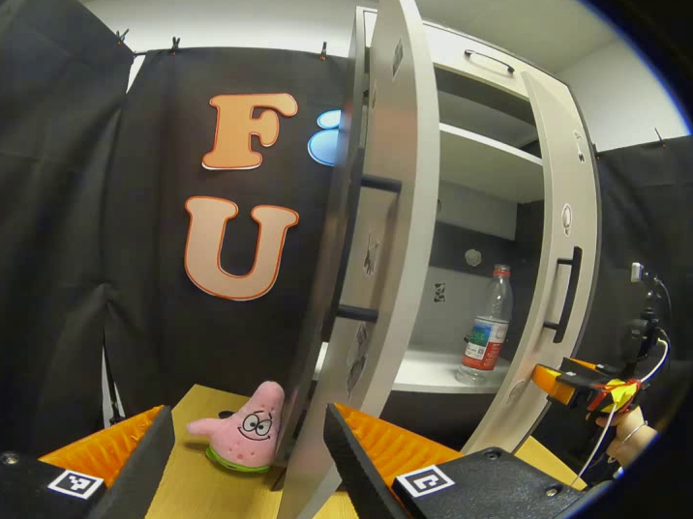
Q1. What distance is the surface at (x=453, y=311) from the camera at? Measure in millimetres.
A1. The surface at (x=453, y=311) sits about 751 millimetres away.

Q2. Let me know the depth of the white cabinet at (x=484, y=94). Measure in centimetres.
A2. Close to 50.7 centimetres.

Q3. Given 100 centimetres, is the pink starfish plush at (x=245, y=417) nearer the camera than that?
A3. Yep

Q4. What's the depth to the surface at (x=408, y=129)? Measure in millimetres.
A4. The depth is 198 millimetres.

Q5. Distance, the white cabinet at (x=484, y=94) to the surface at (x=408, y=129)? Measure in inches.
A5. I get 19.2 inches.

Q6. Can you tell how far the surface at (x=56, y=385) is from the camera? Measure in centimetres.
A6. I'd estimate 47.2 centimetres.

